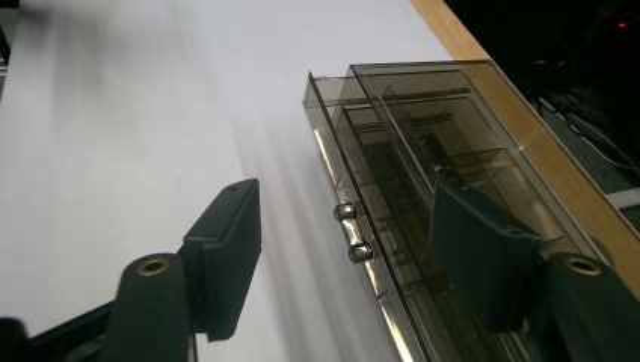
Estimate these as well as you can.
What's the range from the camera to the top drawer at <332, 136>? Depth: 21.8 centimeters.
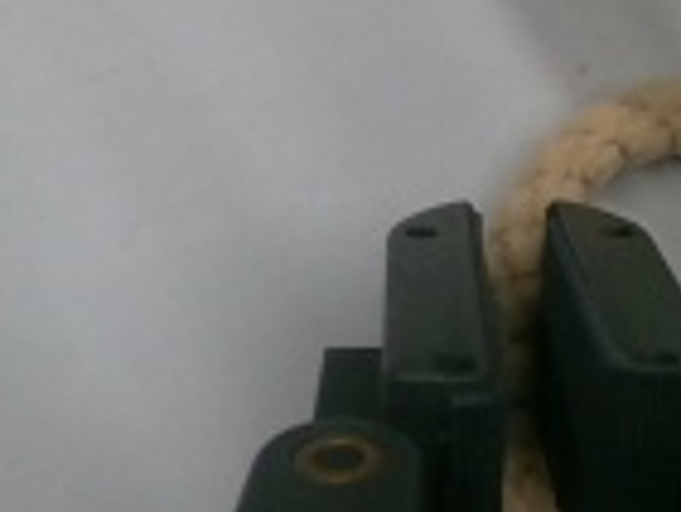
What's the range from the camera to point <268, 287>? Depth: 11.0 centimeters.
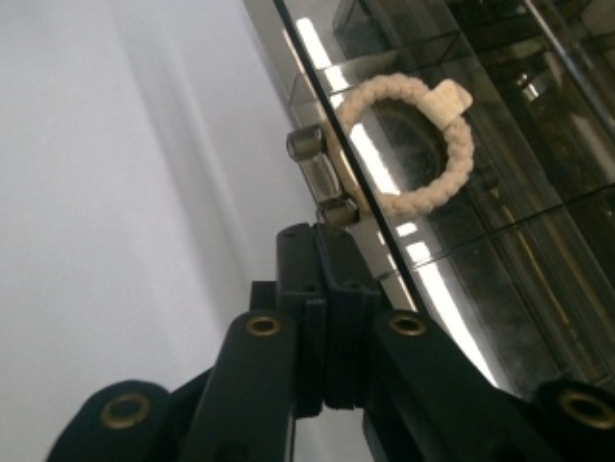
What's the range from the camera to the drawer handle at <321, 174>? Depth: 11.1 centimeters.
